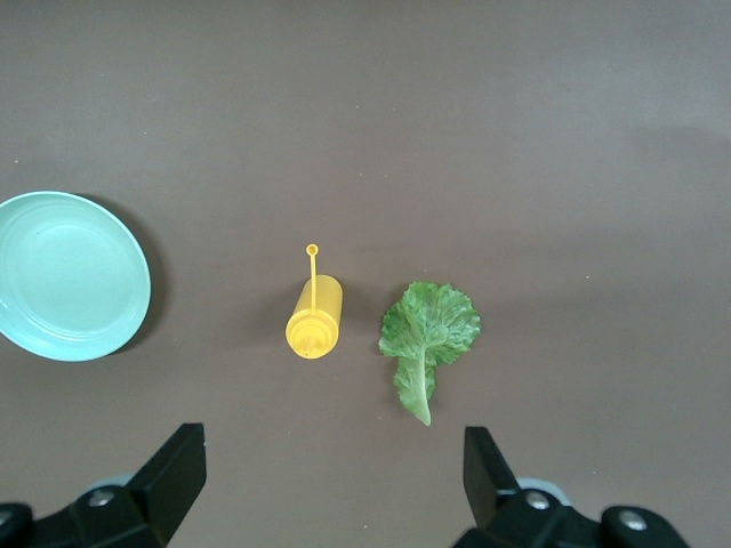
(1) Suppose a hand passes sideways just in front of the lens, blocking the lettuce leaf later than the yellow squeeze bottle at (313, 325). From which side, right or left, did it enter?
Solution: Left.
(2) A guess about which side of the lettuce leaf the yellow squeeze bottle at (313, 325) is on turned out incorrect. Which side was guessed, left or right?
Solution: Right.
